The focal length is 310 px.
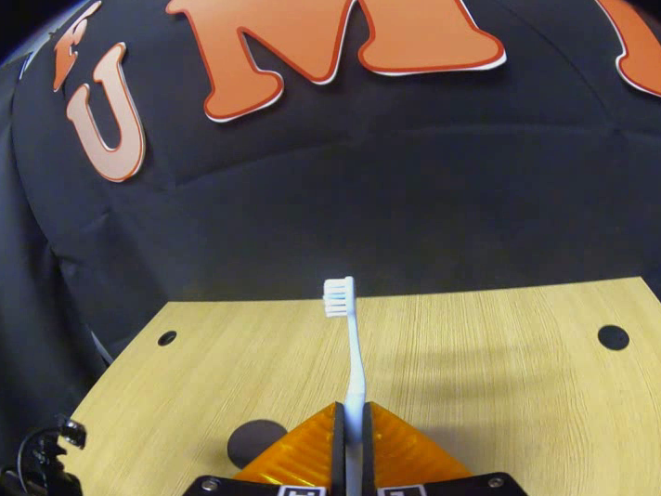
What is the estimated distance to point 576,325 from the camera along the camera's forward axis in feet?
0.972

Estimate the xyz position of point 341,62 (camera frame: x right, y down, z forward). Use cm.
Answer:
(0.7, -23.0, 26.4)

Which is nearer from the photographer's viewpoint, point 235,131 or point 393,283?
point 235,131

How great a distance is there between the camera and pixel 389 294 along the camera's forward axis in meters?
0.484

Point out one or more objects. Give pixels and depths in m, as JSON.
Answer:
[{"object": "toothbrush", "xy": [357, 374], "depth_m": 0.143}]

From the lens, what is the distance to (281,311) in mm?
546

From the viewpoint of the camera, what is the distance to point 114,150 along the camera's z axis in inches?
16.40

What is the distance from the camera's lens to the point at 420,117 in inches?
11.21

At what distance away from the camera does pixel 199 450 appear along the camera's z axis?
28.9 centimetres

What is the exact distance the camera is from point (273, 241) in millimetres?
466

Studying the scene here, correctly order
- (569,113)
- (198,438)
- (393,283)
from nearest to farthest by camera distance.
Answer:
(569,113) < (198,438) < (393,283)

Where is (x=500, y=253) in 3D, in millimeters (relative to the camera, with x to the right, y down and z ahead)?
(238, 3, 368)

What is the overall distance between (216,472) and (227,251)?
0.405 metres

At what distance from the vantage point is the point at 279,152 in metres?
0.360

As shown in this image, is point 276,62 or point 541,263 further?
point 541,263

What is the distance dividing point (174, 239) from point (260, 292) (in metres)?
0.211

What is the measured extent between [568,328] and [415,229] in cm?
27.4

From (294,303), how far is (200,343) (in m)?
0.217
